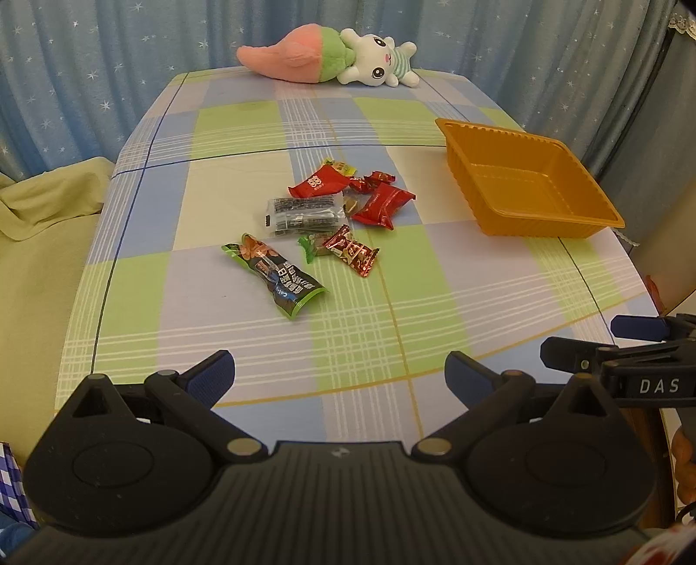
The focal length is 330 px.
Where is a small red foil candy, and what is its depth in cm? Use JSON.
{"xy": [387, 199], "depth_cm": 35.9}
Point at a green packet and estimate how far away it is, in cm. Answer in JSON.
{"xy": [293, 287], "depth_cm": 29.6}
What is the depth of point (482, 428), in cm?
6.4
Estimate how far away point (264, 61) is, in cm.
56.1
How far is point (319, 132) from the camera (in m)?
0.487
